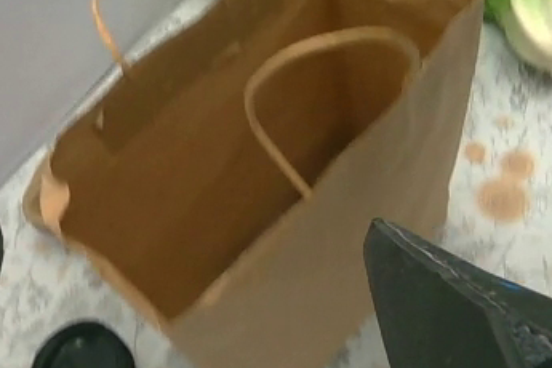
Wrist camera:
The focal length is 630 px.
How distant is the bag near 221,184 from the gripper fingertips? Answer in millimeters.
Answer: about 351 millimeters
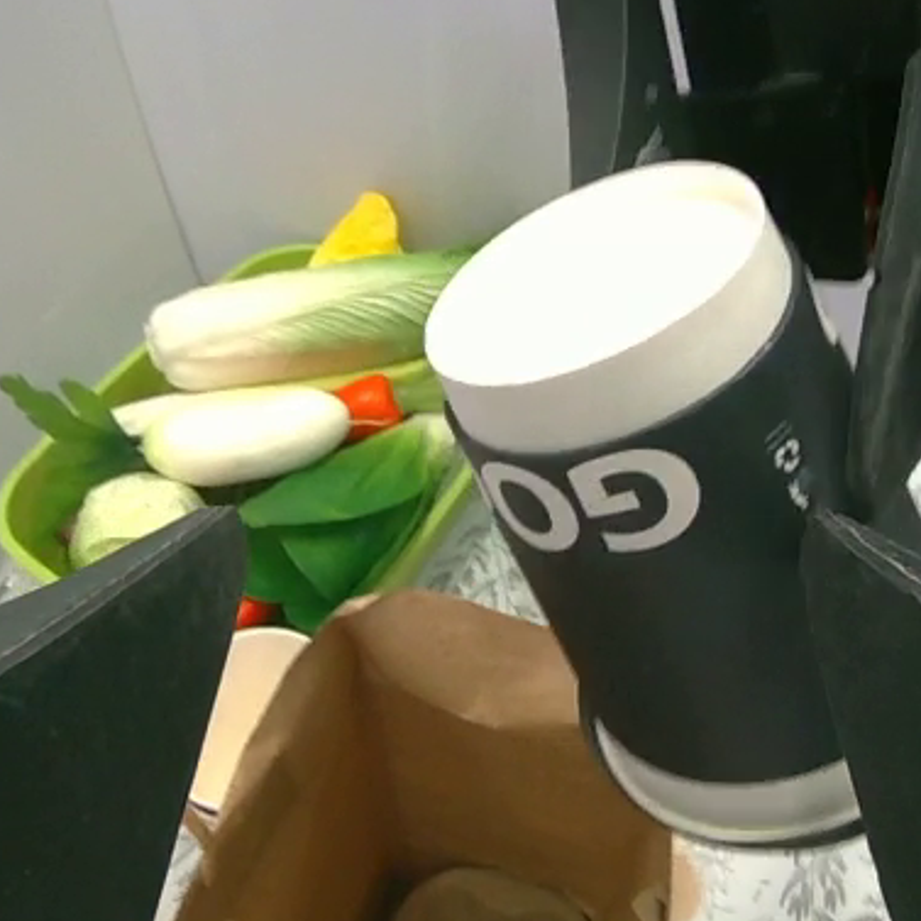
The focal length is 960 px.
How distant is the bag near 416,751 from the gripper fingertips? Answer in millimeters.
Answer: about 260 millimeters
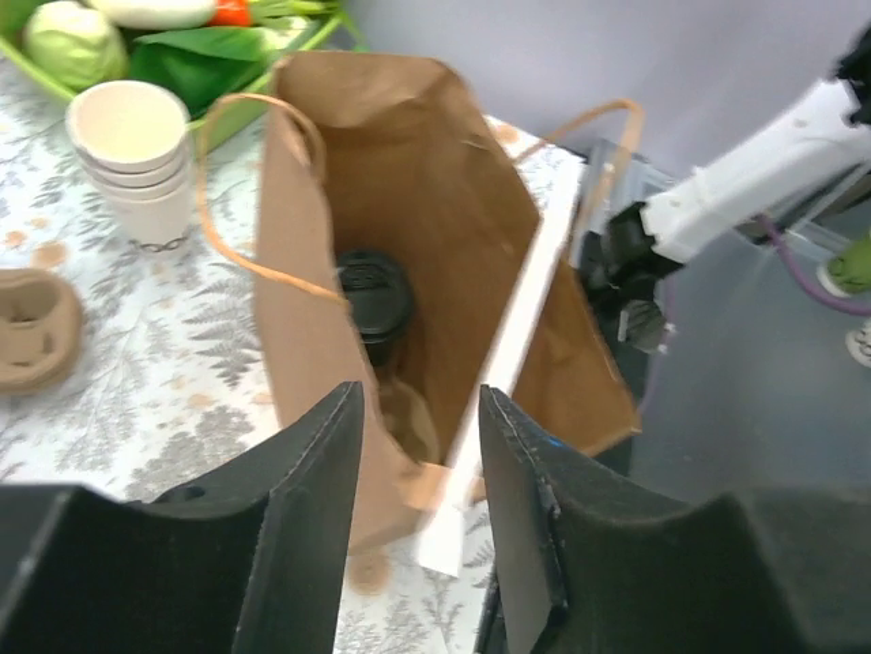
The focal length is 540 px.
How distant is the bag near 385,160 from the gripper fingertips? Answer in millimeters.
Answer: about 292 millimeters
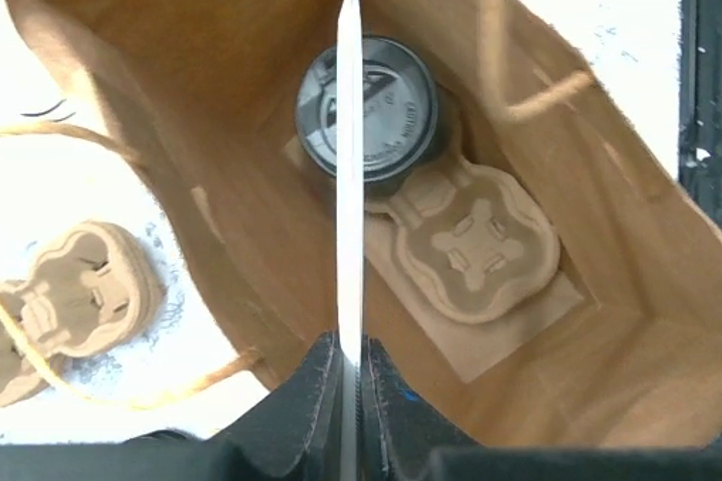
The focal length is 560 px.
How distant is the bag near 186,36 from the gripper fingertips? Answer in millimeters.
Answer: about 210 millimeters
